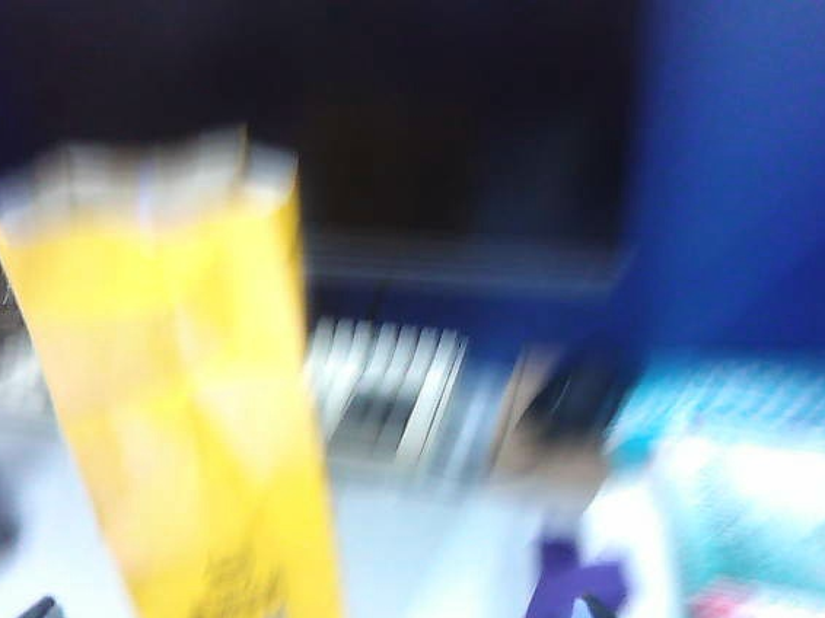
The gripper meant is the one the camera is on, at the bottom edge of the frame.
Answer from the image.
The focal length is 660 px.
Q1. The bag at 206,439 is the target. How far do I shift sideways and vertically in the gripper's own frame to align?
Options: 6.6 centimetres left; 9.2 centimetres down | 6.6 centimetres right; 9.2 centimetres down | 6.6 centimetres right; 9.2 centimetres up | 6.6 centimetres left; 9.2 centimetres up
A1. 6.6 centimetres left; 9.2 centimetres down

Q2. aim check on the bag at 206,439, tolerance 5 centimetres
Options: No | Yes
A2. No

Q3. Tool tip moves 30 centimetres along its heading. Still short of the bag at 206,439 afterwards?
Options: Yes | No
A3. No

